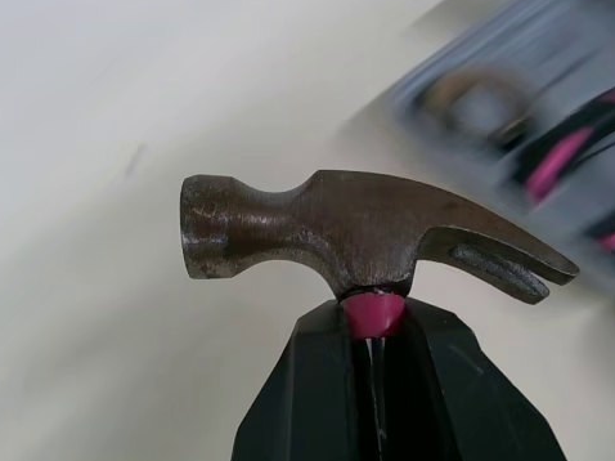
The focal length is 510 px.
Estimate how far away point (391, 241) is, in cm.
9.1
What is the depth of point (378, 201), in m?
0.093
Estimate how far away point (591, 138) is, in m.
0.186
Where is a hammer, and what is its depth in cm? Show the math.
Pixel: (349, 232)
Edge pixels: (182, 245), (575, 266)
Span in the image = √((575 - 182)² + (266 - 245)²) = 394 px
True span ≈ 7.4 cm
Distance from the camera = focal length · true span / span in the image = 510 · 7.4 / 394 = 9.6 cm
